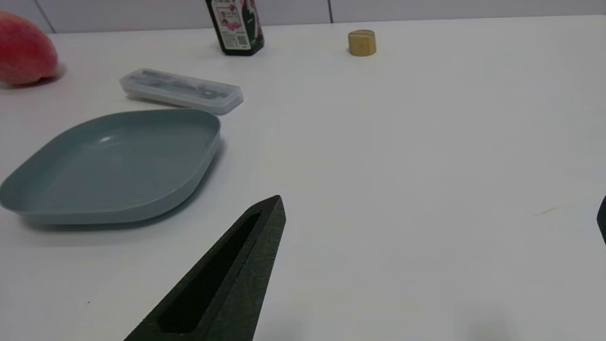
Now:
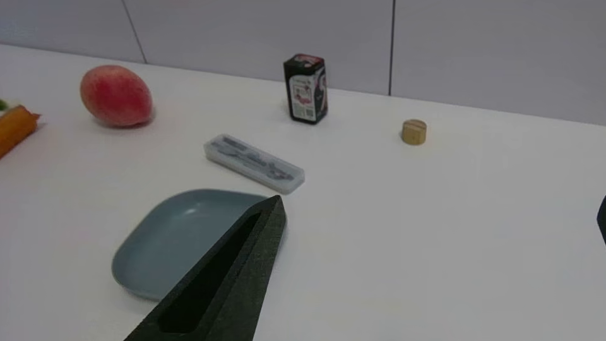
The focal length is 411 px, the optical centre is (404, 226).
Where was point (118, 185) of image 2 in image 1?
[19, 134]
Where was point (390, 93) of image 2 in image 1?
[332, 20]
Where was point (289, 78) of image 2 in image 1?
[210, 0]
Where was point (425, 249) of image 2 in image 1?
[388, 137]
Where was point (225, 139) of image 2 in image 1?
[144, 72]
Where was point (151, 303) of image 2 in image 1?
[59, 233]
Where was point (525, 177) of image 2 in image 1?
[491, 64]
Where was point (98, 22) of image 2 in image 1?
out of view
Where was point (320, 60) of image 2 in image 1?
out of view
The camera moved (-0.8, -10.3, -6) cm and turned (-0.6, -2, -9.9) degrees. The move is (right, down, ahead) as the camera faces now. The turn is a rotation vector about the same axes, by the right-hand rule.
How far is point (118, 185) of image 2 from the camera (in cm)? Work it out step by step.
Match in image 1: (19, 134)
Lens distortion: small
With the camera's turn undone = (19, 134) rotated by (0.6, 2, 9.9) degrees = (65, 70)
Shift in y = 70 − 185 = -115 px
Pixels from centre = 70 − 226 = -156 px
Depth = (focal length × move down − pixels from centre × move ahead) ÷ shift = (411 × (-10.3) − (-156) × (-6)) ÷ (-115) = (-4233.3 − 936) ÷ (-115) = -5169.3 ÷ (-115) = 45.0 cm
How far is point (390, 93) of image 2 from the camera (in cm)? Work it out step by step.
Match in image 1: (332, 20)
Lens distortion: small
With the camera's turn undone = (332, 20) rotated by (0.6, 2, 9.9) degrees = (383, 7)
Shift in y = 7 − 93 = -86 px
Pixels from centre = 7 − 226 = -219 px
Depth = (focal length × move down − pixels from centre × move ahead) ÷ shift = (411 × (-10.3) − (-219) × (-6)) ÷ (-86) = (-4233.3 − 1314) ÷ (-86) = -5547.3 ÷ (-86) = 64.5 cm
